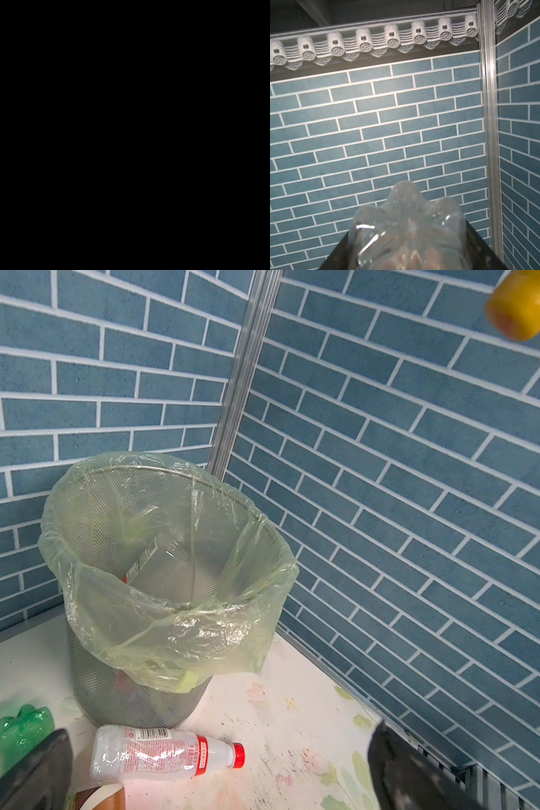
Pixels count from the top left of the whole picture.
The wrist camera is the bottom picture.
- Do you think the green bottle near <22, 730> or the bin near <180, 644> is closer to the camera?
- Closer: the bin
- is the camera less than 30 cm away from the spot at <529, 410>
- No.
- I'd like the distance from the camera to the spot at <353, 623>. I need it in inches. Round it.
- 26 in, roughly.
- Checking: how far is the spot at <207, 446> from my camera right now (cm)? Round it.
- Roughly 69 cm.
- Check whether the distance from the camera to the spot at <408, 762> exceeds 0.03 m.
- Yes.
